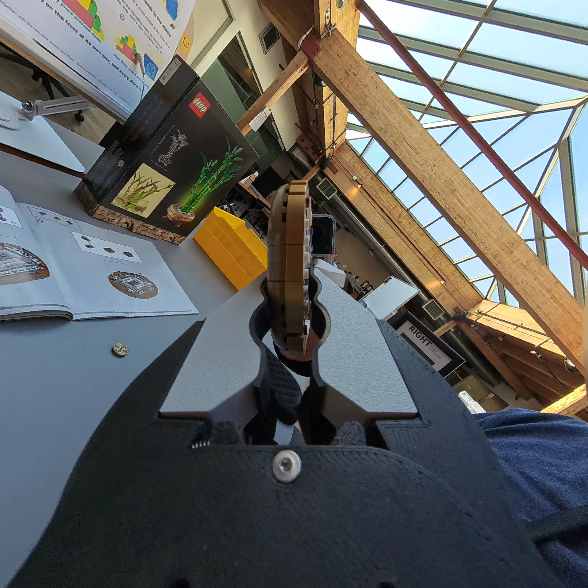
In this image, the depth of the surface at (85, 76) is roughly 34.2 centimetres.
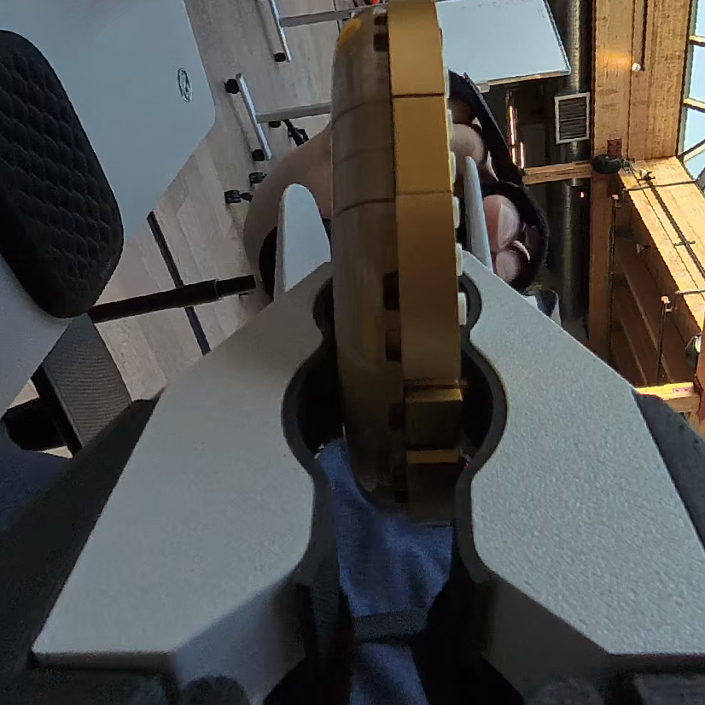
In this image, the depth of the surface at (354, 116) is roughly 10.1 centimetres.
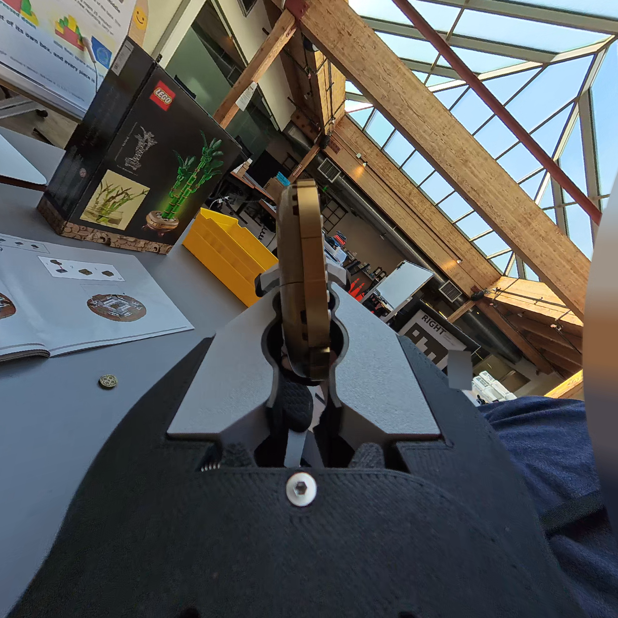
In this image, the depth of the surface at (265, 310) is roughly 10.9 centimetres.
